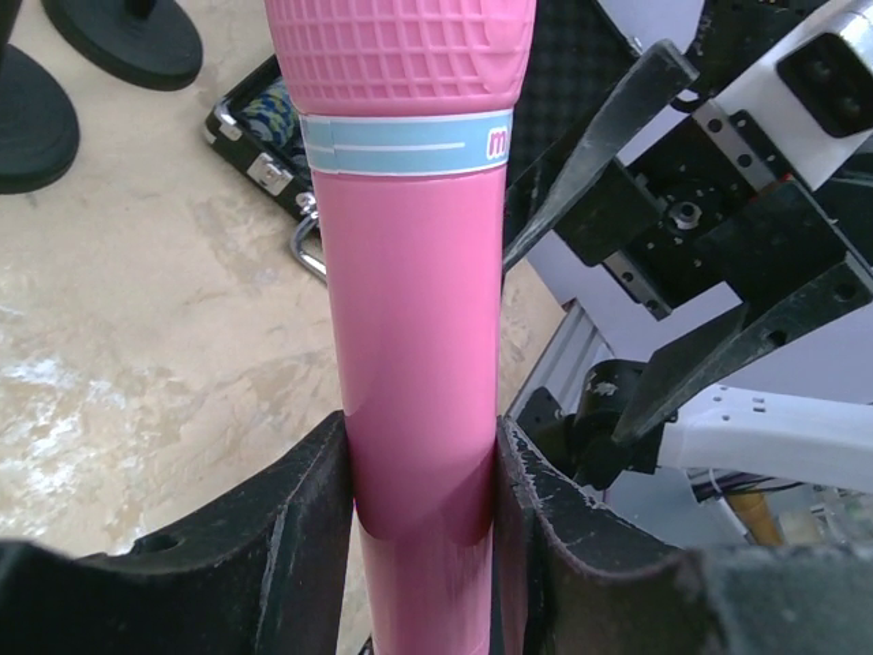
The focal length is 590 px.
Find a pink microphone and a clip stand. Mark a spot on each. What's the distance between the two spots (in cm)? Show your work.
Pink microphone: pixel (404, 68), depth ~ 8.3 cm
Clip stand: pixel (134, 34), depth ~ 42.4 cm
Gap in the image plane ~ 29.0 cm
Depth gap = 42.4 - 8.3 = 34.1 cm
Distance = sqrt(gap in the image plane**2 + depth gap**2) = sqrt(29.0**2 + 34.1**2) = 44.8 cm
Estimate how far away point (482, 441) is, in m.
0.121
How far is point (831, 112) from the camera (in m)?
0.228
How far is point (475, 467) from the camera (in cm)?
12.2
